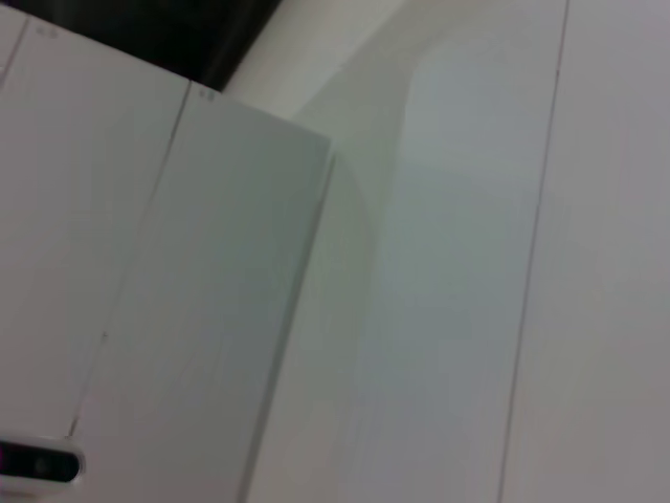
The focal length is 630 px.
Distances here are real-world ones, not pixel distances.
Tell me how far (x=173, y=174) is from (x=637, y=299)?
103.3 cm

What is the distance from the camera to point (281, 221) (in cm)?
141.1

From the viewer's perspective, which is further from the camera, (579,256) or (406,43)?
(406,43)

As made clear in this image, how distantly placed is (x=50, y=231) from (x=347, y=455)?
773 mm

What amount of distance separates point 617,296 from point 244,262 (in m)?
0.911

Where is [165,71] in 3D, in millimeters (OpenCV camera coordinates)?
(-386, -399, 1399)

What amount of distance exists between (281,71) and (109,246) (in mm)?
983

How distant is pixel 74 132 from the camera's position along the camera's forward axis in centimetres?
132.9

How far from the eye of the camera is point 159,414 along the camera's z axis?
1282 millimetres

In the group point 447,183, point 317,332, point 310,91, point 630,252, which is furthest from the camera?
point 310,91

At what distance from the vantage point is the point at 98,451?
1.243 m

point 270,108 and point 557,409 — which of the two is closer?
point 557,409

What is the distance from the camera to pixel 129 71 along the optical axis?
1.375 m

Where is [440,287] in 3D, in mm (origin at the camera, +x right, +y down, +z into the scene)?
(131, 45, 843)

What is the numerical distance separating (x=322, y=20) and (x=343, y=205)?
2.499ft

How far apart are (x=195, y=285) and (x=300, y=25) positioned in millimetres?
1044

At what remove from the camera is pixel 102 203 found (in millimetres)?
1321

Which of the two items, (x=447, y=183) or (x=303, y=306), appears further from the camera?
(x=303, y=306)

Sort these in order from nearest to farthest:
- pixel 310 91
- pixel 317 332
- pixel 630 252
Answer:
pixel 630 252
pixel 317 332
pixel 310 91

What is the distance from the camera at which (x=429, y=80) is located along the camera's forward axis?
41.06 inches

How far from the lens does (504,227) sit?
76.5 cm

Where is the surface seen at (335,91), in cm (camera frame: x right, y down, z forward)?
(-1.6, -39.6, 154.8)

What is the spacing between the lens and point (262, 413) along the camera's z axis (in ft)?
4.371
